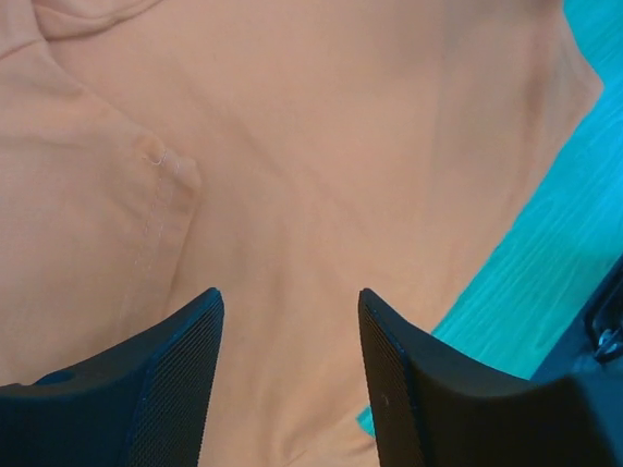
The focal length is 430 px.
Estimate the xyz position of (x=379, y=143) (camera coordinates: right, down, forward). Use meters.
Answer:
(0.042, -0.056, 0.265)

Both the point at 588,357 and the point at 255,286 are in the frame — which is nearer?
the point at 255,286

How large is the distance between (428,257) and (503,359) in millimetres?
123

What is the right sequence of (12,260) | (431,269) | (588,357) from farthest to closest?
(588,357) > (431,269) > (12,260)

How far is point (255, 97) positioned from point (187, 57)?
3.7cm

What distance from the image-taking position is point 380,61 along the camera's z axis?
0.265 m

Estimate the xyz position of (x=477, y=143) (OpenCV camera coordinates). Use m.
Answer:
(0.121, -0.066, 0.314)

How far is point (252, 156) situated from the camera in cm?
22.0

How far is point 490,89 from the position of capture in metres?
0.321

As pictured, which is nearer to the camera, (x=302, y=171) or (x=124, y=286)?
(x=124, y=286)

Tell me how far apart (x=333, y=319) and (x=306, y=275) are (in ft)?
0.106

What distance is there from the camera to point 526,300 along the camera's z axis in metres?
0.353

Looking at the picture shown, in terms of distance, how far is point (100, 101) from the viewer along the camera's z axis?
0.597 ft

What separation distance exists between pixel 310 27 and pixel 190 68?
0.248 ft

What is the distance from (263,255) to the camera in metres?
0.224

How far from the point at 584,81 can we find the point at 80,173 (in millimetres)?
421

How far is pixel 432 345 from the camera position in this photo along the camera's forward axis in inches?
3.64

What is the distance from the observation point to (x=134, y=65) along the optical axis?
18.9 centimetres

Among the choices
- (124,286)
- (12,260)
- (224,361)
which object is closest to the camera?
(12,260)

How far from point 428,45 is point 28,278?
26.7 cm

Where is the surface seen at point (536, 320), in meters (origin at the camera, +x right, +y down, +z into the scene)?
(0.192, 0.074, 0.362)

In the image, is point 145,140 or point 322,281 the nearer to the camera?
point 145,140

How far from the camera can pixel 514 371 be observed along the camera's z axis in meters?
0.346
